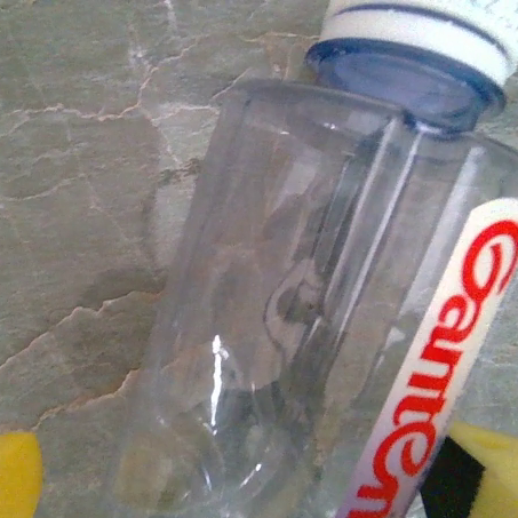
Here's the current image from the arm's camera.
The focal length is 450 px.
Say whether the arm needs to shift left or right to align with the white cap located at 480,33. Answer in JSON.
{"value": "right"}
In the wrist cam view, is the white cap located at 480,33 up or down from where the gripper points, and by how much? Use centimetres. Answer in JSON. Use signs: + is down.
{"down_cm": -7.5}
